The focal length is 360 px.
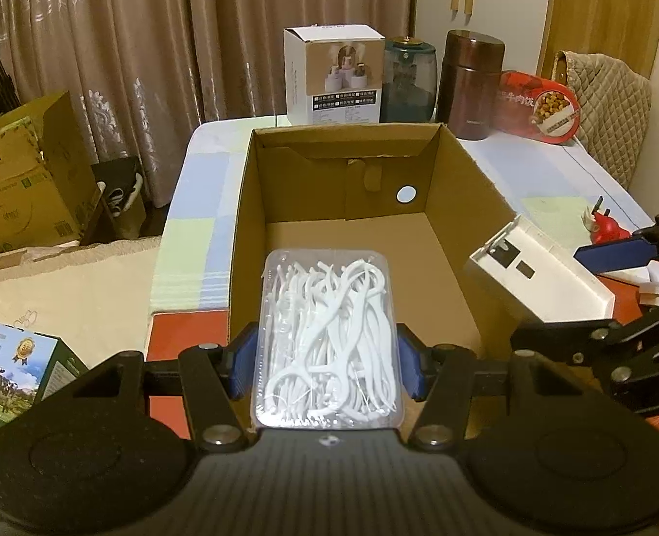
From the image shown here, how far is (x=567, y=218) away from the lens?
0.463 meters

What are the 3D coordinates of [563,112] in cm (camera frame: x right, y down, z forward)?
(48.3, -31.0, 57.9)

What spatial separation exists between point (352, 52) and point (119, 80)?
1.277 m

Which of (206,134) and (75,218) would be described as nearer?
(206,134)

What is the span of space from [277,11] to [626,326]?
150.8cm

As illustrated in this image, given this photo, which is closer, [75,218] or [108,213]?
[75,218]

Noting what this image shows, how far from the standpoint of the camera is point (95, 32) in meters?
1.002

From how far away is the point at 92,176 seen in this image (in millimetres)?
1005

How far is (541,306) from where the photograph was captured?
170 mm

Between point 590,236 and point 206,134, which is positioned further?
point 206,134

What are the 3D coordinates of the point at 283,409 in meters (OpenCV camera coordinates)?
(-0.017, 0.052, 0.124)

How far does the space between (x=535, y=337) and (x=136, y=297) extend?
752 mm

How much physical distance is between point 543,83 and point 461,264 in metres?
0.502

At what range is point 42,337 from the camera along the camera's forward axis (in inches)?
18.76

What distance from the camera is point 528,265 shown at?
18.9cm

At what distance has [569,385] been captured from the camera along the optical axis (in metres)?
0.073

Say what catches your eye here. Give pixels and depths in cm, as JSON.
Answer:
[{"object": "red snack tin", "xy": [538, 106], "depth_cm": 59.3}, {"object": "dark green jar", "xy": [409, 80], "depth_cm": 54.4}, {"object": "white product carton", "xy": [334, 75], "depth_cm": 50.0}, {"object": "brown canister", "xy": [472, 84], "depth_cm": 54.5}, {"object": "cover", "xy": [540, 276], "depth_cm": 18.4}, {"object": "open cardboard box", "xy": [290, 177], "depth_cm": 40.1}]

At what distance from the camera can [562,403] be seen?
0.207ft
